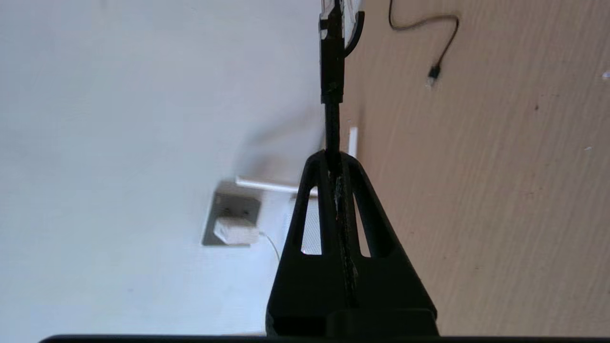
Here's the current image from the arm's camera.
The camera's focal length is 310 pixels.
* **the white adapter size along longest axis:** 72 millimetres
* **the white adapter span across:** 44 millimetres
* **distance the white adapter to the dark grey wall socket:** 43 millimetres
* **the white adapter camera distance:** 489 millimetres
